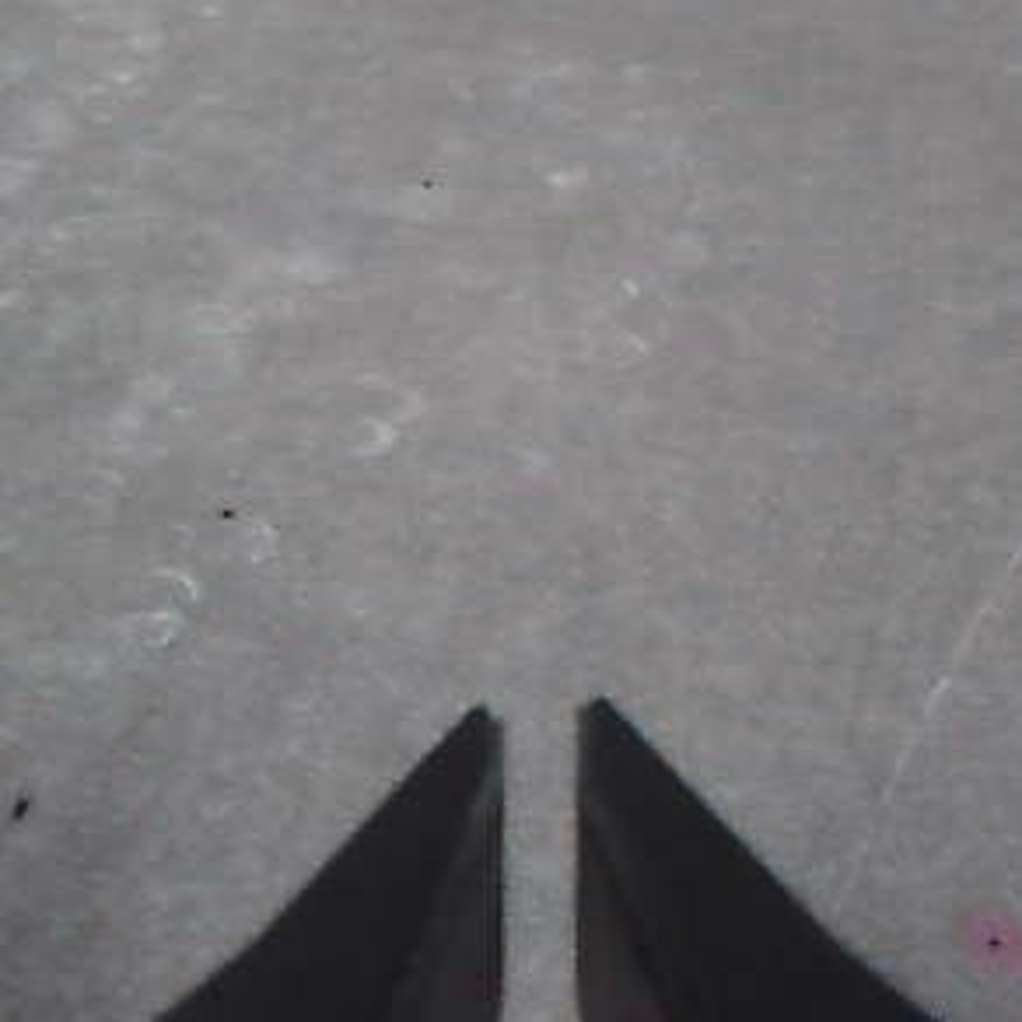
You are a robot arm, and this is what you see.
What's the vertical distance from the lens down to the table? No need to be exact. 21 cm
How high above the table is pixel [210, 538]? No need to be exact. 0 cm
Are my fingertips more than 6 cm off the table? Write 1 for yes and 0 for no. 1
